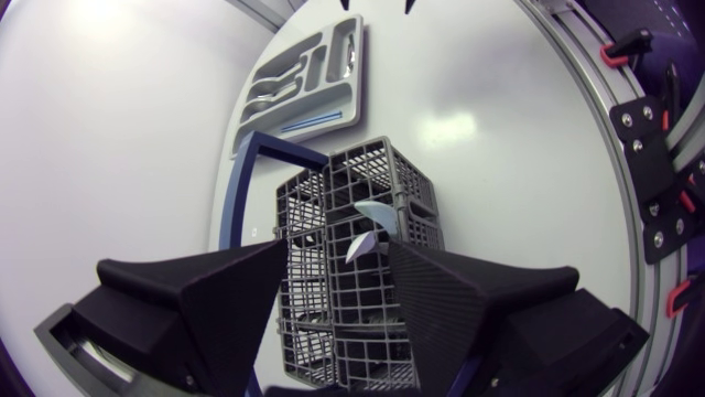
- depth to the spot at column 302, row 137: 447 millimeters
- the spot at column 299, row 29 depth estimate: 695 millimeters
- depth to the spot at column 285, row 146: 201 millimeters
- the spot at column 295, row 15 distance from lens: 764 millimeters
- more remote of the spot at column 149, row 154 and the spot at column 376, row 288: the spot at column 149, row 154
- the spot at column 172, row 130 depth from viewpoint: 642 millimeters
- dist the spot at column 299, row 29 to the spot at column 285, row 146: 680 millimeters
